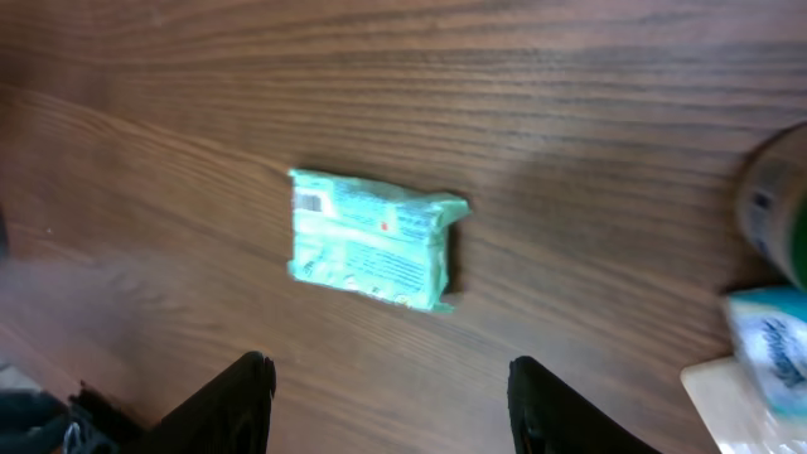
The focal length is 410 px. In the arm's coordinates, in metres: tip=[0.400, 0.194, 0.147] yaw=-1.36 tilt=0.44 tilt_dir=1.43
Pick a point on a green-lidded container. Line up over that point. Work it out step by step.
Green-lidded container: at (772, 201)
Where the gripper would land: (512, 219)
Error right in the picture ≈ 0.101 m
Error up in the picture ≈ 0.027 m
Picture right, in the arm's axes = (cos(yaw), sin(yaw)) = (cos(-1.36), sin(-1.36)) = (0.209, -0.978)
Picture up, in the arm's axes = (-sin(yaw), cos(yaw)) = (0.978, 0.209)
Move = error right * picture right + error up * picture up = 0.101 * (0.209, -0.978) + 0.027 * (0.978, 0.209) = (0.048, -0.093) m
New position = tip + move = (0.400, 0.194) + (0.048, -0.093) = (0.448, 0.101) m
Distance to move = sqrt(0.048^2 + (-0.093)^2) = 0.105 m
Lined up to begin with (within 0.02 m)? 0.105 >= 0.02, so no
